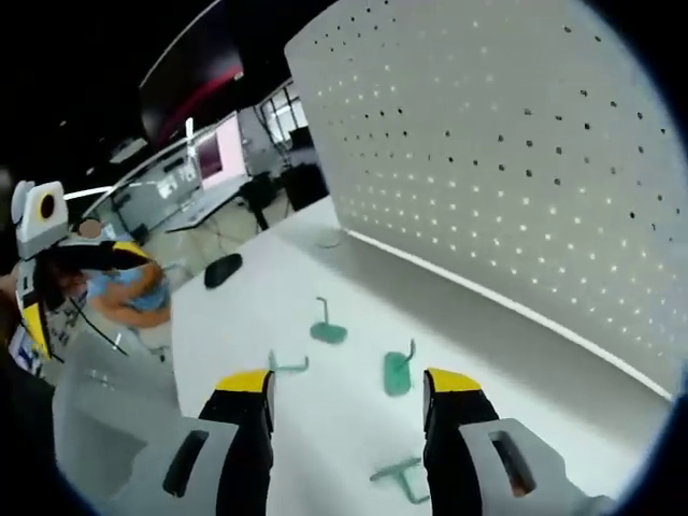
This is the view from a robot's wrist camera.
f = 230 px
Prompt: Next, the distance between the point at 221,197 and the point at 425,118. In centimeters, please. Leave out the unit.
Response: 63.1

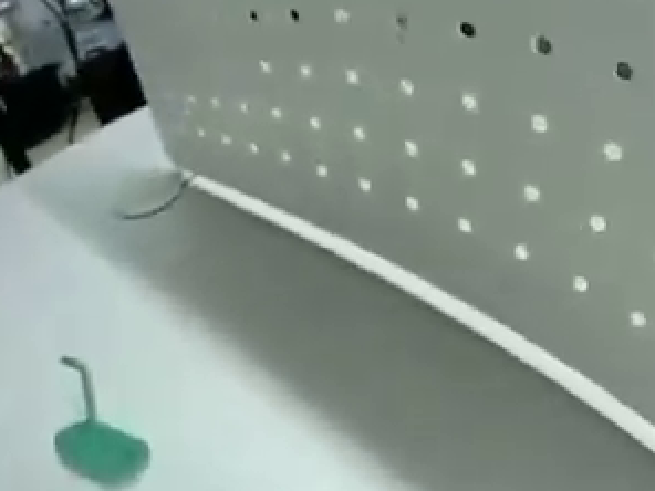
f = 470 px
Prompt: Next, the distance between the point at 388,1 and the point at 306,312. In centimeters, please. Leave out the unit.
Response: 14.4

